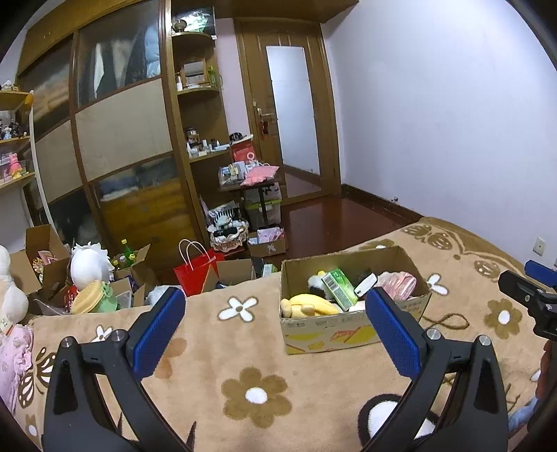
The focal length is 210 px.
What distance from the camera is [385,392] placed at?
0.22 metres

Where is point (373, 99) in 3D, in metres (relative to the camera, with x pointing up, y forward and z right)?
(1.086, 1.457, 0.830)

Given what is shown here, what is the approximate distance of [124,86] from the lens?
0.83 m

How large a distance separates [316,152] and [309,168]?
18.2 cm

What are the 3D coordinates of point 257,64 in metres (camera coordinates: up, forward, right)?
(1.454, 1.518, -0.168)

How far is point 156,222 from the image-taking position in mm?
1281

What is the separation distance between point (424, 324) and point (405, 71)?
1.64m

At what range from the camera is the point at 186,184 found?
46.43 inches

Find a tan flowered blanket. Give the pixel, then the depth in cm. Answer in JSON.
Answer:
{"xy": [258, 351], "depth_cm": 33.9}

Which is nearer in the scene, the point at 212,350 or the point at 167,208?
the point at 212,350

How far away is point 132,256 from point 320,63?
7.519 feet

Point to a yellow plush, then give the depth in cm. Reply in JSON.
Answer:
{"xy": [310, 304], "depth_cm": 27.4}

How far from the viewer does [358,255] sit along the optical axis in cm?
38.3

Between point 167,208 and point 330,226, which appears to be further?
point 330,226

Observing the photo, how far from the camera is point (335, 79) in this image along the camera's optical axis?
5.822ft

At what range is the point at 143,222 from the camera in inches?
49.15

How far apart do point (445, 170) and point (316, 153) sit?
4.263ft

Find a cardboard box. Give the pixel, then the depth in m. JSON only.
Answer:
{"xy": [352, 330], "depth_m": 0.283}

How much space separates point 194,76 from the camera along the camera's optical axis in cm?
110.9

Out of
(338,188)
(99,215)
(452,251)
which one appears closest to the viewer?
(452,251)

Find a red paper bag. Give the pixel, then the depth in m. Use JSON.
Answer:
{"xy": [195, 271], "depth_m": 0.859}

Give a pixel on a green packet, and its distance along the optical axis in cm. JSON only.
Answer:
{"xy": [339, 285], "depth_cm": 34.5}

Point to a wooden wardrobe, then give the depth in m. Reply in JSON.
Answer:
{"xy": [118, 139], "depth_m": 0.933}
